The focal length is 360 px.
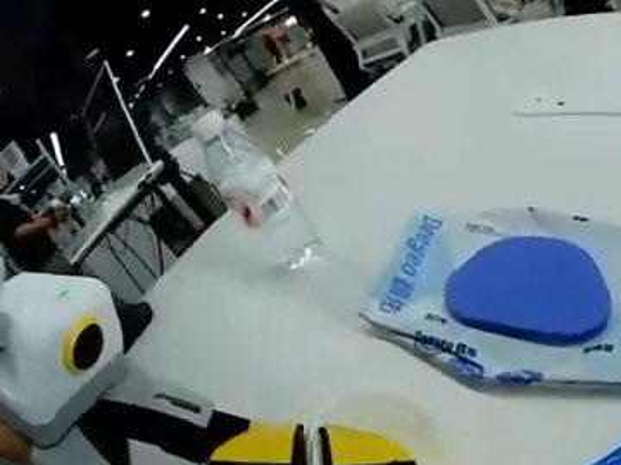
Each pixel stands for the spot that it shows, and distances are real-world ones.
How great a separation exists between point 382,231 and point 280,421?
7.82 inches

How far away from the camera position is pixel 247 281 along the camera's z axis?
1.371ft

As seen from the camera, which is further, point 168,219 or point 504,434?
point 168,219

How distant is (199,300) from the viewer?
44.9cm

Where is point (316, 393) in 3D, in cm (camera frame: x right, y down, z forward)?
(0.4, 11.2, 23.6)

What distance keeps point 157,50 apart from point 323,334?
19.981ft

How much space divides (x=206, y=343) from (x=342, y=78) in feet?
12.437

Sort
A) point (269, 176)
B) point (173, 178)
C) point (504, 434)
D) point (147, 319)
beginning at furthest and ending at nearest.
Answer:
point (173, 178) → point (147, 319) → point (269, 176) → point (504, 434)

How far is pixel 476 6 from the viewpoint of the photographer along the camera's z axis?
1659 mm

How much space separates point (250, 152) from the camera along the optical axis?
1.095 feet

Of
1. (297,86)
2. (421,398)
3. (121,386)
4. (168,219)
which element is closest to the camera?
(121,386)

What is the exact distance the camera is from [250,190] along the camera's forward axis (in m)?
0.331

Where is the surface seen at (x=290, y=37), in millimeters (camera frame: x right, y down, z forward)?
(-299, -3013, 5020)

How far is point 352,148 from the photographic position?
1.879 feet

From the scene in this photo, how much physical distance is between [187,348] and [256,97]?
5.554 m

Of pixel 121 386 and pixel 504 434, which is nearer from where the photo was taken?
pixel 504 434

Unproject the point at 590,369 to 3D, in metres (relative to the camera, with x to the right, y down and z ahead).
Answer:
(0.142, 0.065, 0.134)

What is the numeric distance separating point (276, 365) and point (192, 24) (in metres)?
6.139

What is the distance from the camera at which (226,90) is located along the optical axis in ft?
17.498

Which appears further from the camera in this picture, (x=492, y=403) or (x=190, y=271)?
(x=190, y=271)

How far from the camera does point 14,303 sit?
119 millimetres

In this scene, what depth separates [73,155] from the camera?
14.150ft

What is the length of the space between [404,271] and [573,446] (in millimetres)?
170
